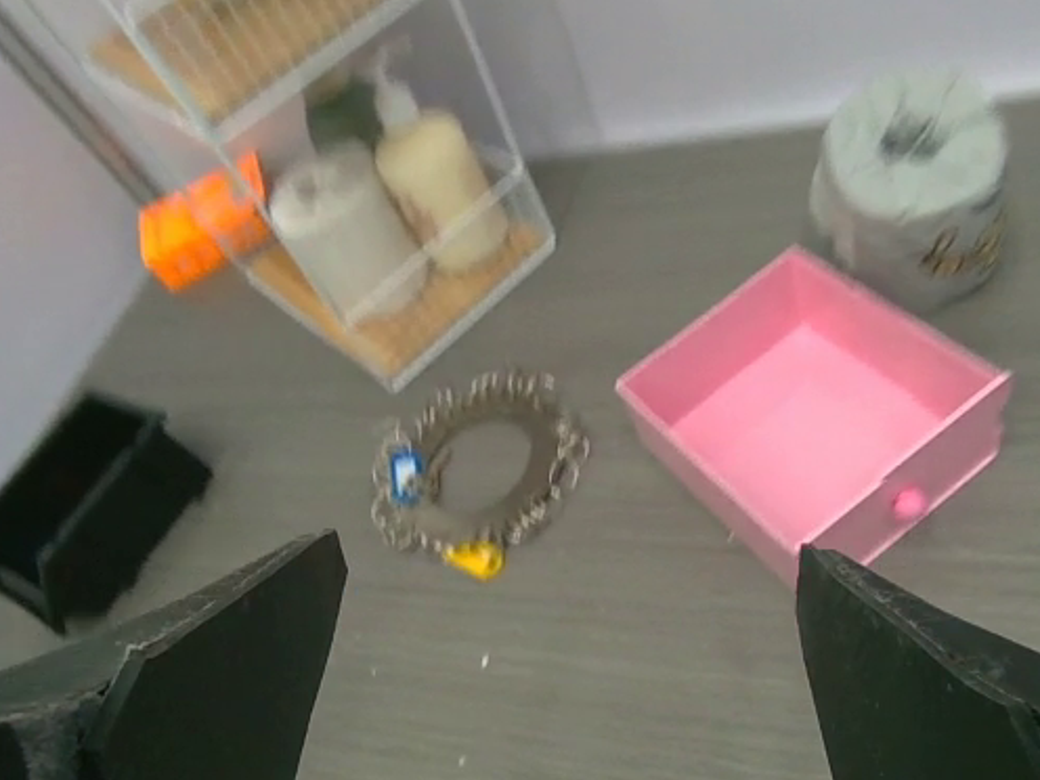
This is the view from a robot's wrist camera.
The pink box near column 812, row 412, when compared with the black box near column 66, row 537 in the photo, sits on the right.
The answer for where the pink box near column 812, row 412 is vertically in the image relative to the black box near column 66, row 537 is up.
